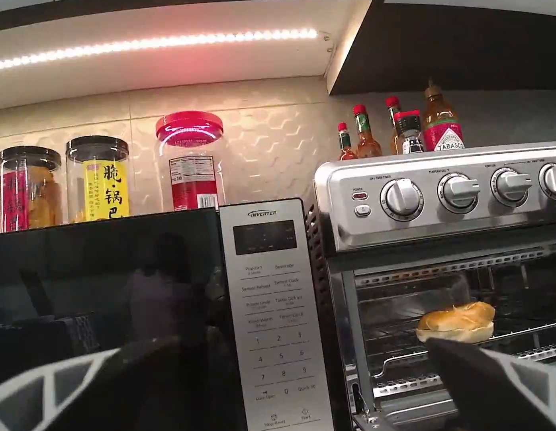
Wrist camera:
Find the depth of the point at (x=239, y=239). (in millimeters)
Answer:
About 390 millimeters from the camera.
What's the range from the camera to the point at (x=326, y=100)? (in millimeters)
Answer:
857 millimeters, roughly.
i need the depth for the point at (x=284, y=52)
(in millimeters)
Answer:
Estimated at 752 millimeters.
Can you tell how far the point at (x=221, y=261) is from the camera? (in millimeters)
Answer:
Maybe 384 millimeters.
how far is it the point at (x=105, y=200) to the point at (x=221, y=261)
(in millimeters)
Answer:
284 millimeters
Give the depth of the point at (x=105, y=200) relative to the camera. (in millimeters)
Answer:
It's roughly 575 millimeters from the lens.
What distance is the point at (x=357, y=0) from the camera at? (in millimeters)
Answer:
I'd say 580 millimeters.
